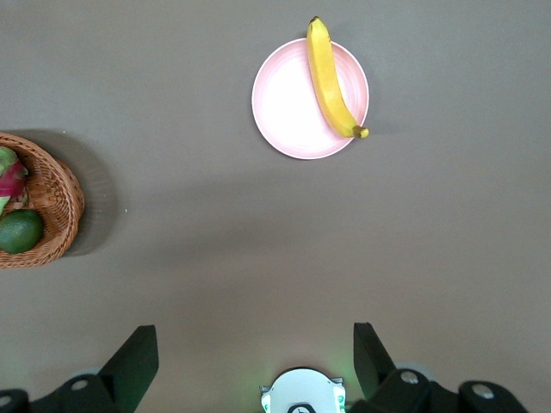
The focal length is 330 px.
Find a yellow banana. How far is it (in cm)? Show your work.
Position in the image: (339, 118)
Edge pixels: (308, 29), (351, 136)
Size in pixels = sqrt((351 - 308)**2 + (136 - 29)**2) = 115 px
Actual size ~ 17.4 cm
Distance from the camera = focal length * actual size / size in pixels = 330 * 17.4 / 115 = 49.9 cm
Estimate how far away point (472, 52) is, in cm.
54.8
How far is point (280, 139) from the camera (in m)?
0.586
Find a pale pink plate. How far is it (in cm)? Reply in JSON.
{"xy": [289, 120], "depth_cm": 58.0}
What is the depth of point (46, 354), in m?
0.731
